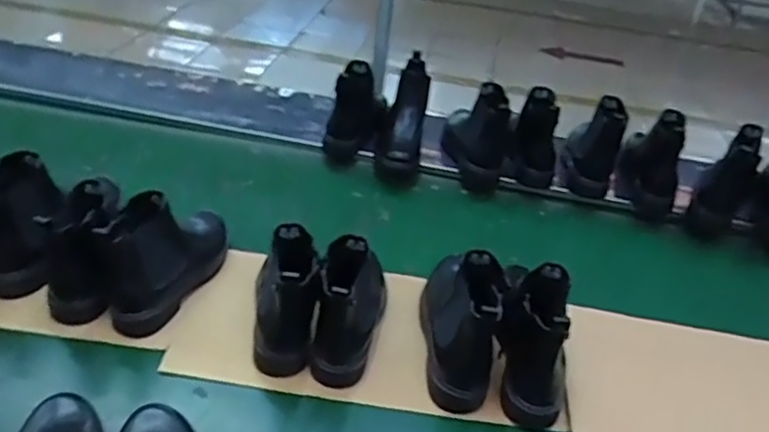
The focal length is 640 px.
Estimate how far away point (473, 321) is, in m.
0.803
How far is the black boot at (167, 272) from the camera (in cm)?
90.7
